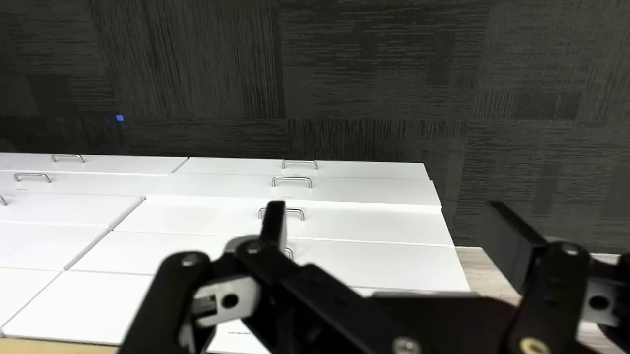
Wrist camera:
Tell me the distance from the viewpoint to the spot at pixel 359,164.
Answer: 115.3 centimetres.
Tell me the distance from the viewpoint to the spot at pixel 242,128.
Answer: 125.3 centimetres.
Tell me the distance from the viewpoint to the spot at pixel 153,80.
Answer: 121.2 centimetres.
Tell me the distance from the viewpoint to the spot at pixel 280,96.
Answer: 118.4 centimetres.
Tell me the distance from the viewpoint to the spot at pixel 535,39.
Answer: 102.4 centimetres.
Tell me the distance from the viewpoint to the spot at pixel 310,328.
Answer: 9.2 centimetres.
